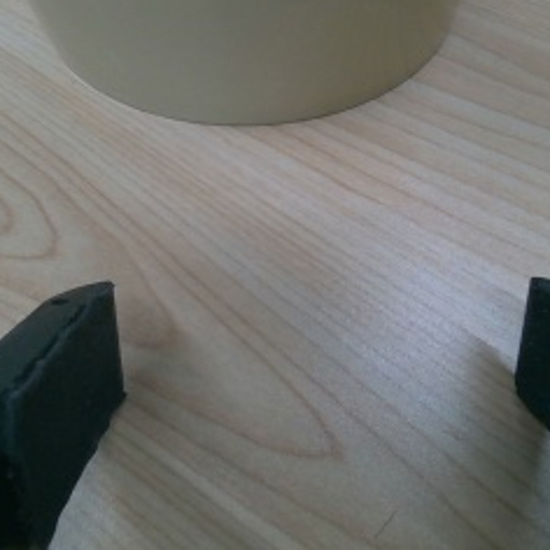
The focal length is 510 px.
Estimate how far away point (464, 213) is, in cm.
12.2
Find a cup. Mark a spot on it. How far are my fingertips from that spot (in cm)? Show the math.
Where the fingertips would meet: at (316, 299), depth ~ 11.2 cm
Cup: at (224, 57), depth ~ 11.6 cm
Forward = object depth - fingertip depth = 11.6 - 11.2 = 0.4 cm
Right of the fingertips ~ -2.1 cm
Down from the fingertips ~ -5.6 cm
Total distance = sqrt(forward**2 + right**2 + down**2) = sqrt(0.4**2 + (-2.1)**2 + (-5.6)**2) = 6.0 cm
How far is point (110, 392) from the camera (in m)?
0.090
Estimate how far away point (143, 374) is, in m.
0.102
